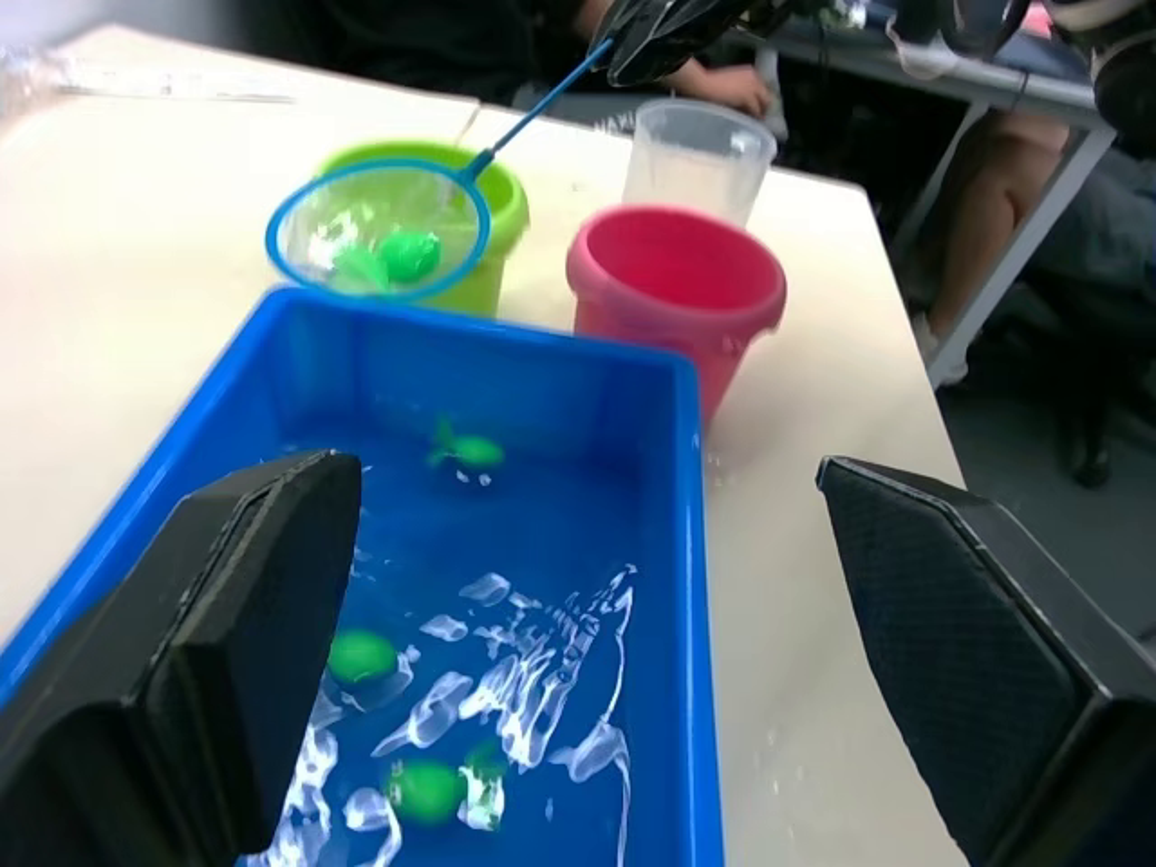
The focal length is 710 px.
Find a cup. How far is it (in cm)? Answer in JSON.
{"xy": [725, 152], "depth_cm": 43.3}
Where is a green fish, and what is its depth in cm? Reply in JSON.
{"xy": [475, 452], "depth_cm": 33.0}
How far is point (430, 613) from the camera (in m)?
0.27
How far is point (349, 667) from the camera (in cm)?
24.4
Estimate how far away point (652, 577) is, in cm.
26.9
